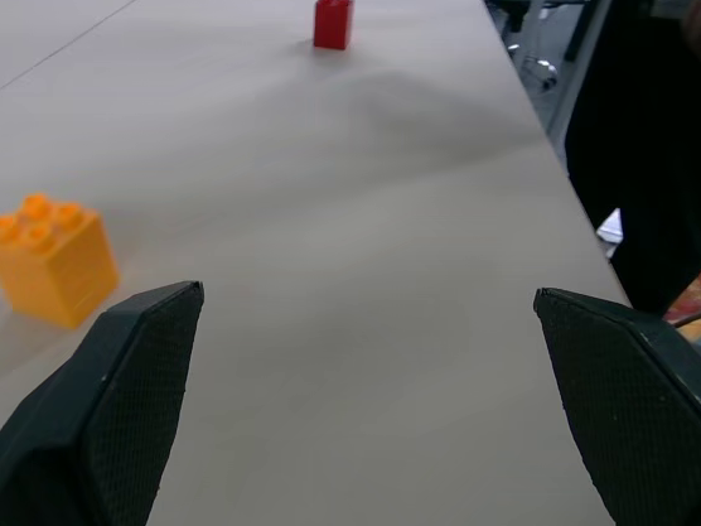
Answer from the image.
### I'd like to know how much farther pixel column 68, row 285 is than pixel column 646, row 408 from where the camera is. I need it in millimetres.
Estimated 114 millimeters.

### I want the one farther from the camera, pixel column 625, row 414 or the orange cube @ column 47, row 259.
The orange cube @ column 47, row 259 is the more distant one.

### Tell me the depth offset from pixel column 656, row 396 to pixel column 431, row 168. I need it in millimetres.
Pixel column 431, row 168 is 244 millimeters farther back.

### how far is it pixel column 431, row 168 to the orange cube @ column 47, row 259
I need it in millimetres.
Just about 218 millimeters.

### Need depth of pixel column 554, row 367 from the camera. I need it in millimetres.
It's about 97 millimeters away.

